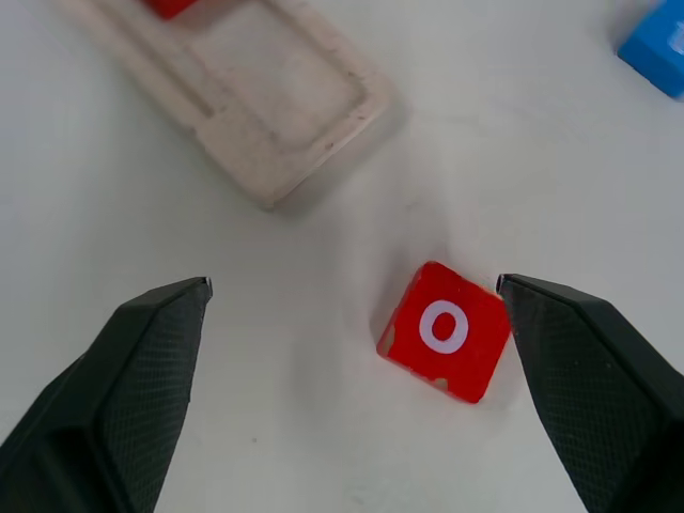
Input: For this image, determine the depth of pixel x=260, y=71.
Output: Approximately 14.0 centimeters.
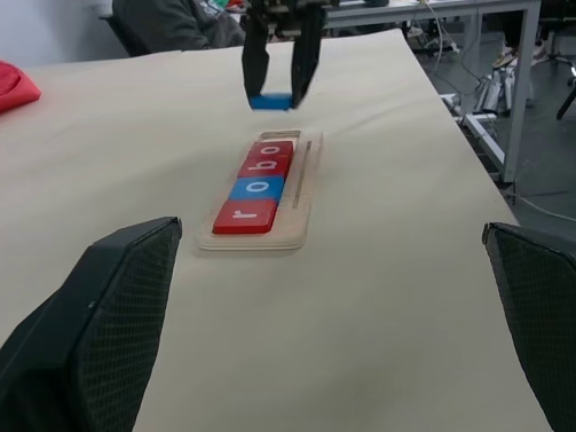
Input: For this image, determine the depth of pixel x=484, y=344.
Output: Approximately 13.4 centimeters.
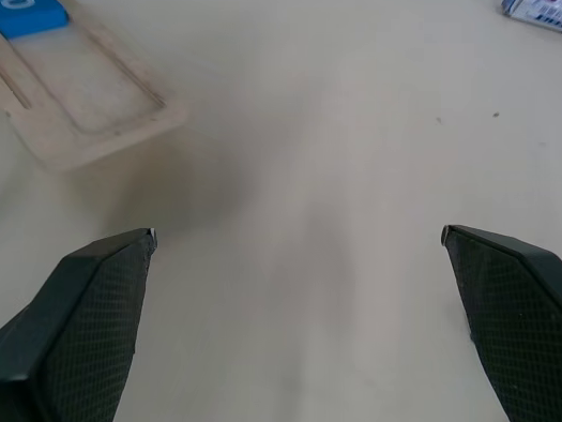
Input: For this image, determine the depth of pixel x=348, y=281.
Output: Approximately 16.8 centimeters.
